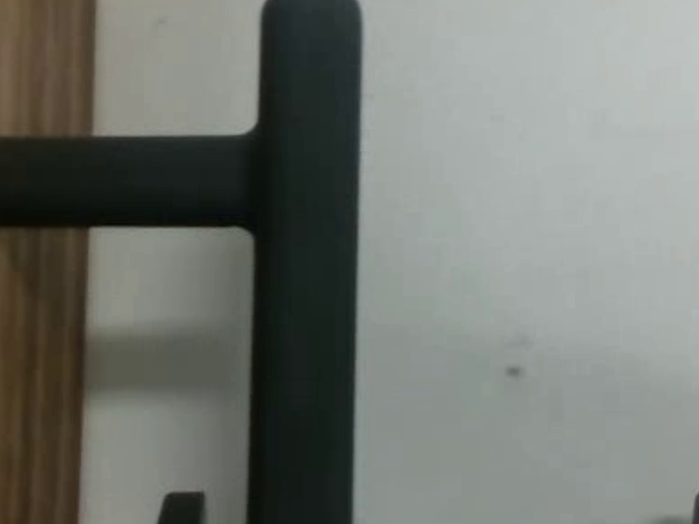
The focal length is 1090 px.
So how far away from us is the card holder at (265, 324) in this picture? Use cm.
Card holder not found.
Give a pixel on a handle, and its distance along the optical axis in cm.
(305, 326), 13.6 cm
